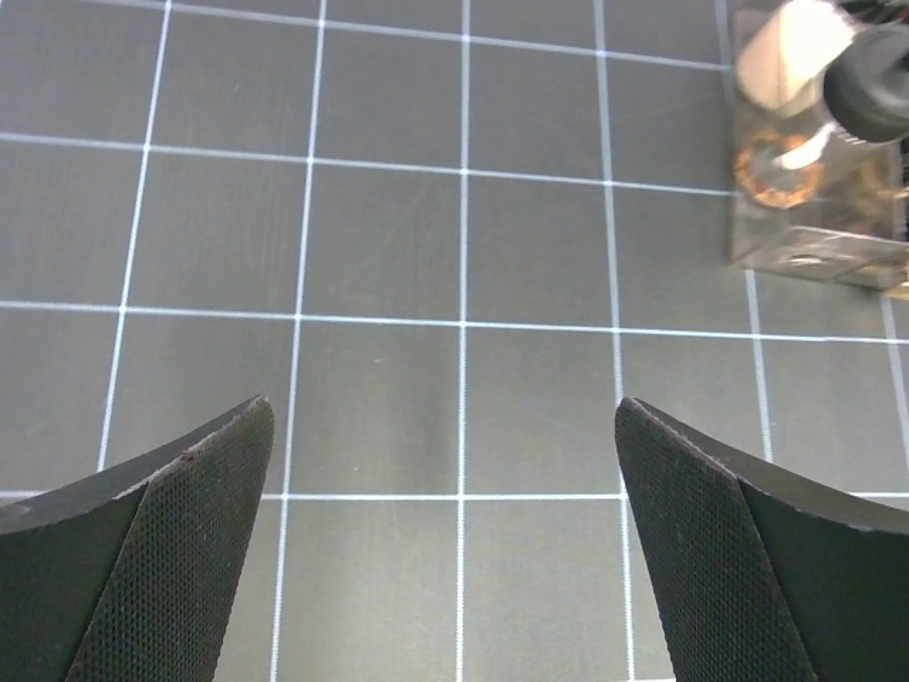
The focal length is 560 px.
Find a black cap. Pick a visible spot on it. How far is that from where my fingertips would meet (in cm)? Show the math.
Where the fingertips would meet: pixel (443, 412), depth ≈ 14.9 cm
Black cap: pixel (867, 81), depth ≈ 30.6 cm
Forward = object depth - fingertip depth = 30.6 - 14.9 = 15.7 cm
Right of the fingertips ≈ 23.2 cm
Down from the fingertips ≈ -16.4 cm
Straight-line distance = √(forward² + right² + down²) = √(15.7² + 23.2² + (-16.4)²) = 32.5 cm
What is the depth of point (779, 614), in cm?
7.7
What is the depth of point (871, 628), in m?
0.06
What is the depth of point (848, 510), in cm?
7.5
